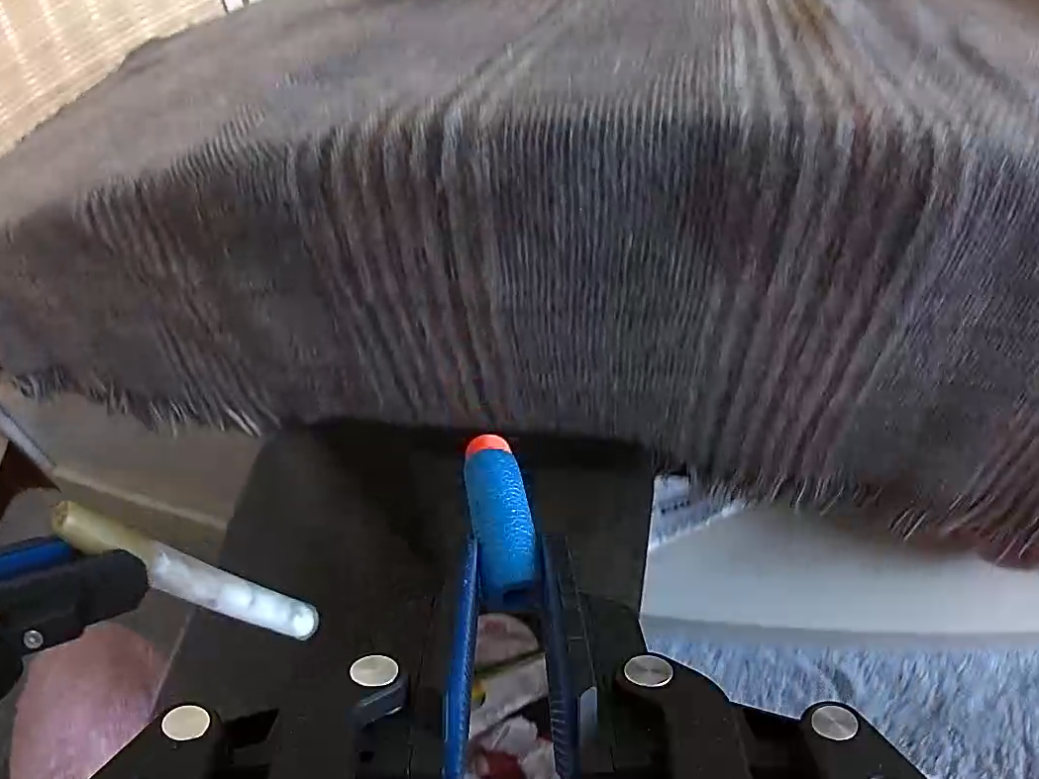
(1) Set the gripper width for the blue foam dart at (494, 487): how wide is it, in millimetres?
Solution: Somewhere near 12 millimetres.
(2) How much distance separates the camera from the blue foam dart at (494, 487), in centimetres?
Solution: 12.9 centimetres.
